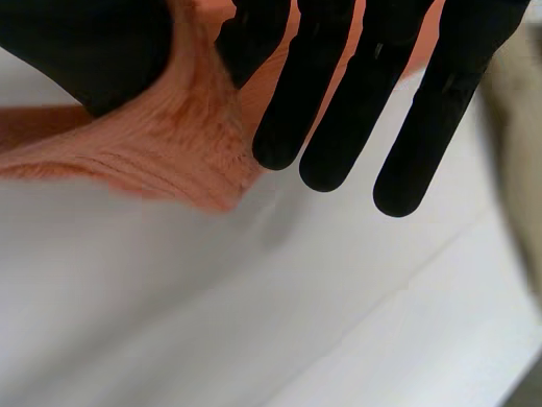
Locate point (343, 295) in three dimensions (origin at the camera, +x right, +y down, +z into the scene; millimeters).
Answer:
(40, 52, 230)

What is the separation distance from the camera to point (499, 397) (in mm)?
290

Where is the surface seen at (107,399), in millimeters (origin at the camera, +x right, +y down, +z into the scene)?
(-69, 83, 173)

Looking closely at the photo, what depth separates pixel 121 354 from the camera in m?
0.18

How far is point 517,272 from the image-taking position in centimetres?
30.6

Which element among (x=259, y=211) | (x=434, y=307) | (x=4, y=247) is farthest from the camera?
(x=434, y=307)

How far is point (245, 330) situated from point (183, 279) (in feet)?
0.13

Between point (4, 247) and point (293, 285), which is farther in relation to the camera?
point (293, 285)

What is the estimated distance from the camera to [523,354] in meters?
0.30

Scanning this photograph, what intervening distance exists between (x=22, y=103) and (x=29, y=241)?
0.06 m

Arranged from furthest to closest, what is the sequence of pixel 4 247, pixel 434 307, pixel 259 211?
pixel 434 307
pixel 259 211
pixel 4 247

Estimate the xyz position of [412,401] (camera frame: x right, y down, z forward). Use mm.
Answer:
(86, 120, 248)

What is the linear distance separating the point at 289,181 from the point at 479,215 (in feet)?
0.52

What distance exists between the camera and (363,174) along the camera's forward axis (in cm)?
24.2

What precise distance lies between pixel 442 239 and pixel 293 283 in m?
0.12

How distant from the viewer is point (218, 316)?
19.6cm

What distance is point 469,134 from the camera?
290 mm

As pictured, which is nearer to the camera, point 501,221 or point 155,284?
point 155,284

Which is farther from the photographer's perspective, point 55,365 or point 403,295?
point 403,295

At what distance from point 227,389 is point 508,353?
0.22 meters

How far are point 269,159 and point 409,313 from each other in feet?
0.54

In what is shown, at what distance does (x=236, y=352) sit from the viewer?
199 millimetres

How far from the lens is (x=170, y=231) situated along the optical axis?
187mm
